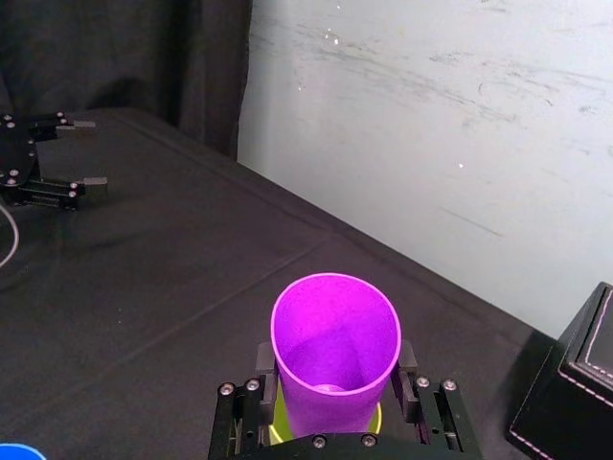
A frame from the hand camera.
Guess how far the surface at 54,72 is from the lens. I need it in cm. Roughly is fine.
70 centimetres
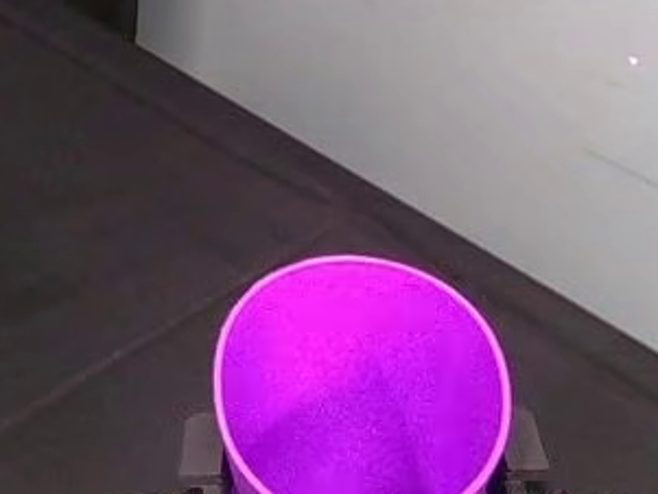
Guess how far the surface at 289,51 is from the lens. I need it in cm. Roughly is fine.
92 centimetres
